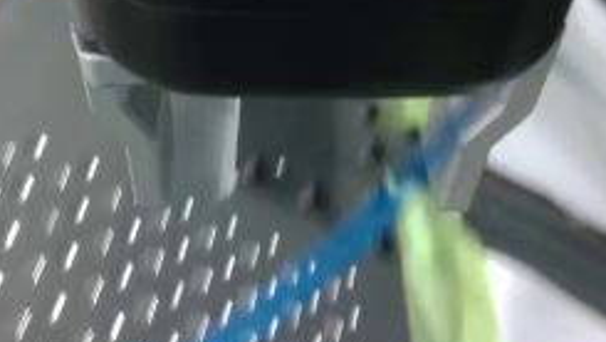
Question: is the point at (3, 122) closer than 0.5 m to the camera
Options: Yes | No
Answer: Yes

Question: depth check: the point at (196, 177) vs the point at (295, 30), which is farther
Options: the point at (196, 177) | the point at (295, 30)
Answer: the point at (196, 177)

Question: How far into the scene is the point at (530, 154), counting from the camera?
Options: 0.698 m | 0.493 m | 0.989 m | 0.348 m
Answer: 0.493 m

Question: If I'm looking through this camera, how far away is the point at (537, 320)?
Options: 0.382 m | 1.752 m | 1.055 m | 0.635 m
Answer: 0.382 m

